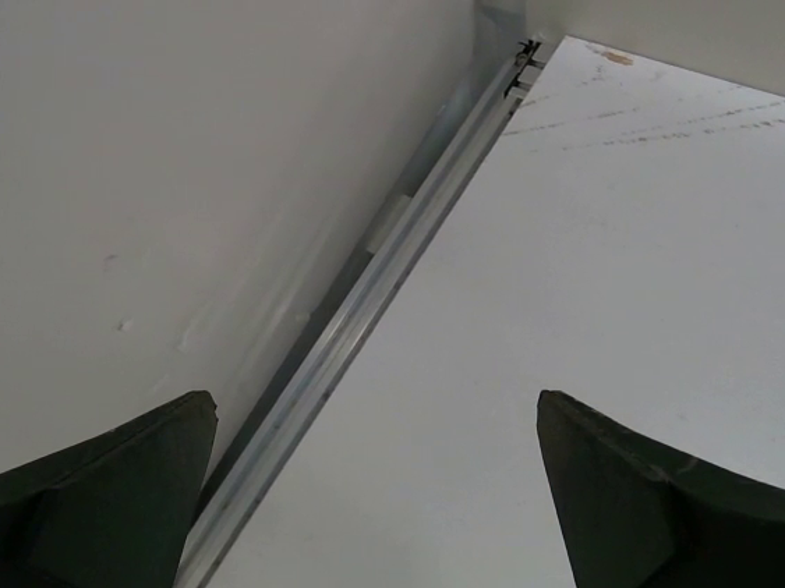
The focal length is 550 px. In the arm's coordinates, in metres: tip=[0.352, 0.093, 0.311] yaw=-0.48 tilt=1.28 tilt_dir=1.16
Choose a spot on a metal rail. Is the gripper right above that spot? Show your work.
Metal rail: pixel (361, 300)
Where the gripper would land: (465, 503)
Error right in the image: about -0.086 m
Error up in the image: about 0.183 m
Image right, in the arm's axes = (cos(yaw), sin(yaw)) = (cos(-0.48), sin(-0.48)) = (0.887, -0.462)
Image up, in the arm's axes = (-sin(yaw), cos(yaw)) = (0.462, 0.887)
Move = error right * image right + error up * image up = -0.086 * (0.887, -0.462) + 0.183 * (0.462, 0.887) = (0.008, 0.202) m
New position = tip + move = (0.352, 0.093) + (0.008, 0.202) = (0.360, 0.295) m
Length of the move = sqrt(0.008^2 + 0.202^2) = 0.202 m
Lined up (within 0.02 m)? 0.202 >= 0.02, so no
